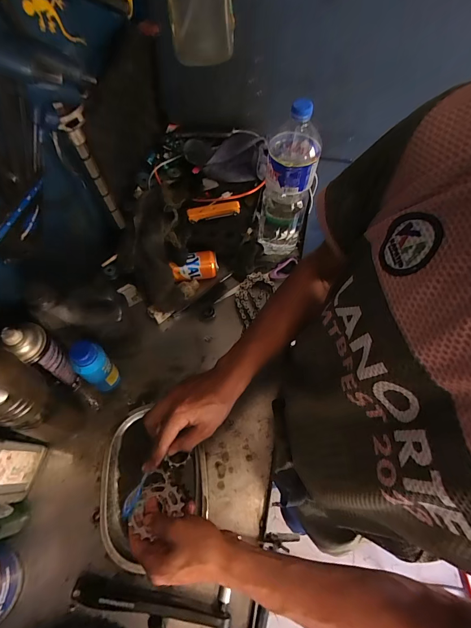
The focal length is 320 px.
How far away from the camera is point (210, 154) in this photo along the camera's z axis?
0.750 m

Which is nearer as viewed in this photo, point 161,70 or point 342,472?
point 342,472

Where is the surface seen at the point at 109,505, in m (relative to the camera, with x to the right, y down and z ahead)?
(-0.187, 0.284, 0.469)

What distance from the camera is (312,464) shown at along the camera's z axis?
0.384 meters

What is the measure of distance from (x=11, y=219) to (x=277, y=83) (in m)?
0.691

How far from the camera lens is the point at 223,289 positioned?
2.151ft

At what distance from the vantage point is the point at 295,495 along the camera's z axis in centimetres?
46.0

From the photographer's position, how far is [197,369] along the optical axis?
596 millimetres

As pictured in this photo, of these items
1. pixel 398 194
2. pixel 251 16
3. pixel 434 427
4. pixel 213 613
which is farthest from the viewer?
pixel 251 16

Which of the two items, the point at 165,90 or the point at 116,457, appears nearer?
the point at 116,457

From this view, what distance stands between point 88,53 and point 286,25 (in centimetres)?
39.1

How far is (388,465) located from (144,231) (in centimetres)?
53.9

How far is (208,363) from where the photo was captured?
23.74 inches

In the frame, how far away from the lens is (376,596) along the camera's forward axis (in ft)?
1.048

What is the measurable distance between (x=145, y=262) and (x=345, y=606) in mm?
573

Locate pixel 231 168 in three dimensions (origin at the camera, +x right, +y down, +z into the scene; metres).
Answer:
(-0.008, -0.334, 0.725)

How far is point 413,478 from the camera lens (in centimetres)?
23.4

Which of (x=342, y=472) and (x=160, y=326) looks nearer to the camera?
(x=342, y=472)

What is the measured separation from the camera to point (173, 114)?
789mm

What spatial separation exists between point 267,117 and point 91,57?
0.464 meters

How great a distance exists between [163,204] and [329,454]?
533 millimetres

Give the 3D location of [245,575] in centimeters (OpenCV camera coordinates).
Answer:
(1.0, 27.4, 33.1)

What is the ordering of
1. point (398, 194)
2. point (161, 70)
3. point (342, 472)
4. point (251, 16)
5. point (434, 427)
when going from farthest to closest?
1. point (161, 70)
2. point (251, 16)
3. point (342, 472)
4. point (398, 194)
5. point (434, 427)
